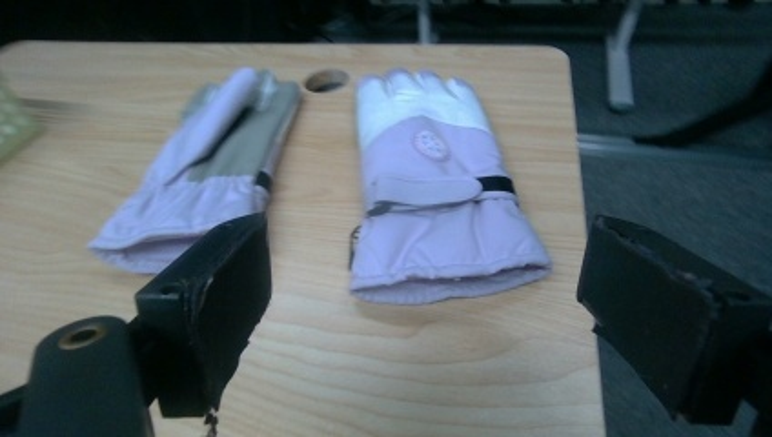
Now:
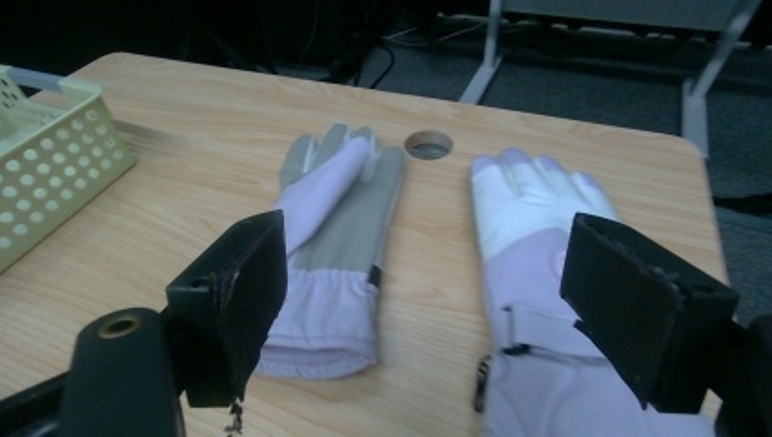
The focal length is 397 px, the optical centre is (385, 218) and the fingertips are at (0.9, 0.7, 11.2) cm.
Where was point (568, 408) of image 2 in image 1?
[421, 245]
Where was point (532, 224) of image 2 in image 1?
[400, 115]
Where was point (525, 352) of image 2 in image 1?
[387, 211]
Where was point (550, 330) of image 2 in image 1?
[408, 190]
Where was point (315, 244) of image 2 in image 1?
[209, 162]
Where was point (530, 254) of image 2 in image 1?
[397, 137]
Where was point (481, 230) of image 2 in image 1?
[360, 129]
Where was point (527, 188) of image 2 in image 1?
[399, 90]
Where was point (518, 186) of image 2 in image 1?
[393, 91]
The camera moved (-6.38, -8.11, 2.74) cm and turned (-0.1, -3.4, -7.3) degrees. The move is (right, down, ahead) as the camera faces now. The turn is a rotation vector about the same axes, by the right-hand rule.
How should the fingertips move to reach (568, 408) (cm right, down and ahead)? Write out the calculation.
Same point in image 1: (421, 245)
Lens distortion: small
Without the rotation = (421, 245) rotated by (0.1, 3.4, 7.3) degrees = (441, 250)
Parallax in y = 250 - 408 = -158 px
Pixels from centre = 250 - 218 = 32 px
Depth = (focal length * move down - pixels from centre * move ahead) / parallax = (397 * (-8.11) - 32 * 2.74) / (-158) = (-3219.67 - 87.68) / (-158) = -3307.35 / (-158) = 20.9 cm
Right of the camera ≈ 9.8 cm
Down from the camera ≈ 10.1 cm
Offset = (right, down, depth) - fingertips = (9.8, 10.1, 20.9) - (0.9, 0.7, 11.2) = (8.9, 9.4, 9.7) cm
Is that point where the fingertips would close? no
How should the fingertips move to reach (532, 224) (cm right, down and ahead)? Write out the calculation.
Same point in image 1: (400, 115)
Lens distortion: small
Without the rotation = (400, 115) rotated by (0.1, 3.4, 7.3) degrees = (437, 118)
Parallax in y = 118 - 224 = -106 px
Pixels from centre = 118 - 218 = -100 px
Depth = (focal length * move down - pixels from centre * move ahead) / parallax = (397 * (-8.11) - (-100) * 2.74) / (-106) = (-3219.67 - (-274)) / (-106) = -2945.67 / (-106) = 27.8 cm
Right of the camera = (x - centre x) * depth / focal length = (532 - 385) * 27.8 / 397 = 10.3 cm
Down from the camera = (y - centre y) * depth / focal length = (224 - 218) * 27.8 / 397 = 0.4 cm
Offset = (right, down, depth) - fingertips = (10.3, 0.4, 27.8) - (0.9, 0.7, 11.2) = (9.4, -0.3, 16.6) cm
Is that point where the fingertips would close? no
